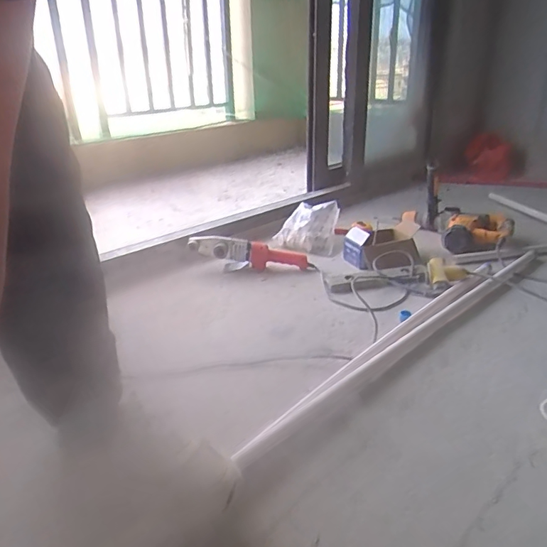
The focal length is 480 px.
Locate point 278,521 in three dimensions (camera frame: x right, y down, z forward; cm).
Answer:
(0.7, 32.2, 62.2)

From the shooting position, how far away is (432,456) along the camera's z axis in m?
0.736

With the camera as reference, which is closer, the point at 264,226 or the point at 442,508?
the point at 442,508

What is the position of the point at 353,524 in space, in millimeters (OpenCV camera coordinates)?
(107, 335, 639)

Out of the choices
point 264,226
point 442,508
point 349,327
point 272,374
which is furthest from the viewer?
point 264,226

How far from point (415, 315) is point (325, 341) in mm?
242

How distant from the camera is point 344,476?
2.278 feet

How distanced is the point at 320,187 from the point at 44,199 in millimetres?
1468

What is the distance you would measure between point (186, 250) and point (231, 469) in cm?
85.1

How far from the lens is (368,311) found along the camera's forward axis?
3.507 feet

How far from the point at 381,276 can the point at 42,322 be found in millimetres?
931

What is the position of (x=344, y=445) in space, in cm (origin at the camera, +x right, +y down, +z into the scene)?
(11.0, 26.7, 74.4)

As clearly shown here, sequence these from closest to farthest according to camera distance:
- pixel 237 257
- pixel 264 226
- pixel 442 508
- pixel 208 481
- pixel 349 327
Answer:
pixel 208 481 < pixel 442 508 < pixel 349 327 < pixel 237 257 < pixel 264 226

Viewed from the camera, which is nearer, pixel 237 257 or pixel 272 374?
pixel 272 374

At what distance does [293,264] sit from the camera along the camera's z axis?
135.6cm

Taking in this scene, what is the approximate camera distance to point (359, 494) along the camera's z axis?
67.5 cm

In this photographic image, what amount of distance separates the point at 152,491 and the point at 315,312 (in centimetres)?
65.9

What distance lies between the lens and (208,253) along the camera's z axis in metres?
1.355

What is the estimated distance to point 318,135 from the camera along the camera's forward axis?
5.959 ft

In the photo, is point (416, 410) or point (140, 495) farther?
point (416, 410)

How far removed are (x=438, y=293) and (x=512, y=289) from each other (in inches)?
7.11

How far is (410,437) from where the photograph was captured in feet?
2.531

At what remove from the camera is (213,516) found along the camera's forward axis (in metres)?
0.575
